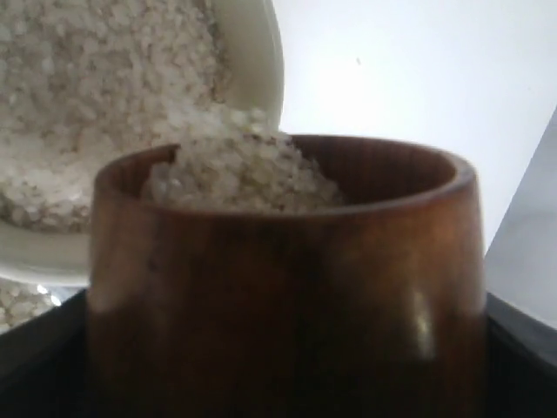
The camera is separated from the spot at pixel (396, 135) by 31.6 cm.
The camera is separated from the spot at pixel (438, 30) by 32.3 cm.
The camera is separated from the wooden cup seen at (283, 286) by 6.1 cm.
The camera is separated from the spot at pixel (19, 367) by 6.8 cm.
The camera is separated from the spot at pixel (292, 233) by 6.0 cm.
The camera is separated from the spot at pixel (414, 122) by 32.9 cm.
